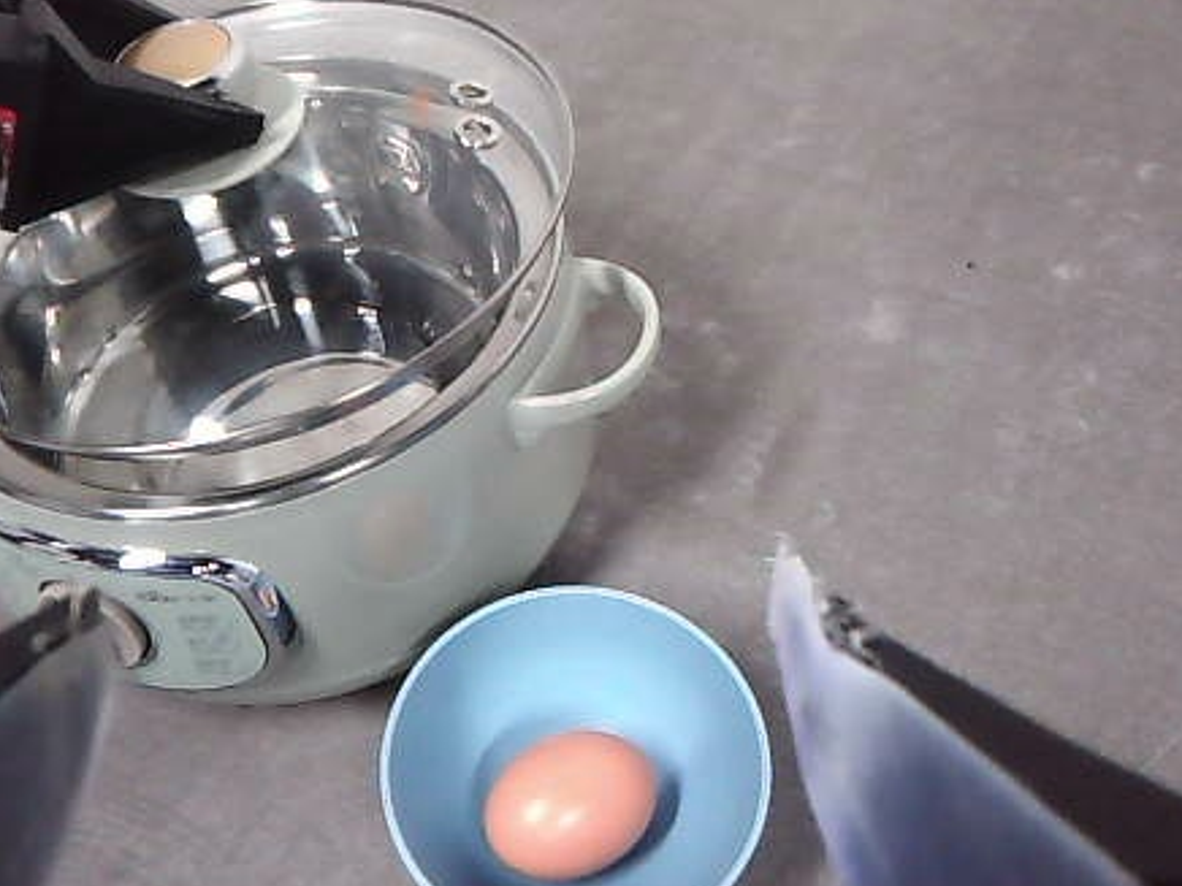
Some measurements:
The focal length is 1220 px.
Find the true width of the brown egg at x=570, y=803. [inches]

2.2

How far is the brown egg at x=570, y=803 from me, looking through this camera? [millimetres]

384

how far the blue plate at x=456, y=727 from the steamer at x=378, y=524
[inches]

3.4

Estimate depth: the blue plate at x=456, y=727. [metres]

0.418

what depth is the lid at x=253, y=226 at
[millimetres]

518

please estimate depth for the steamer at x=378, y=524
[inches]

14.9

